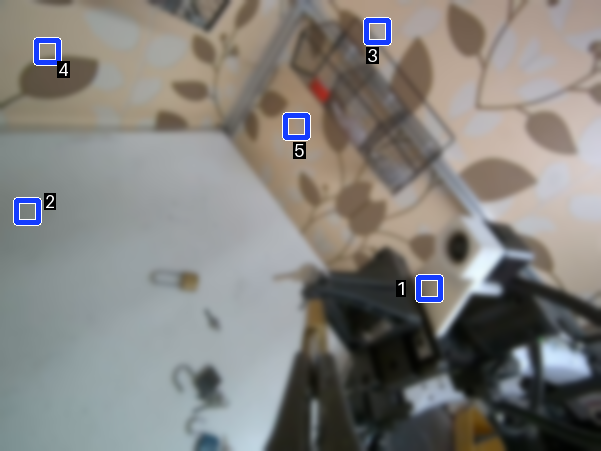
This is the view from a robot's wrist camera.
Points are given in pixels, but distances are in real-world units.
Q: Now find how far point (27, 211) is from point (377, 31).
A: approx. 740 mm
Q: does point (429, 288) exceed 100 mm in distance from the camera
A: yes
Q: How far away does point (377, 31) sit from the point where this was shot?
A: approx. 587 mm
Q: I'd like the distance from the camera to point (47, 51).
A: approx. 416 mm
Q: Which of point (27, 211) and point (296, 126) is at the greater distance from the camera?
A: point (296, 126)
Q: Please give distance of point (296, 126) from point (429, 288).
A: approx. 662 mm
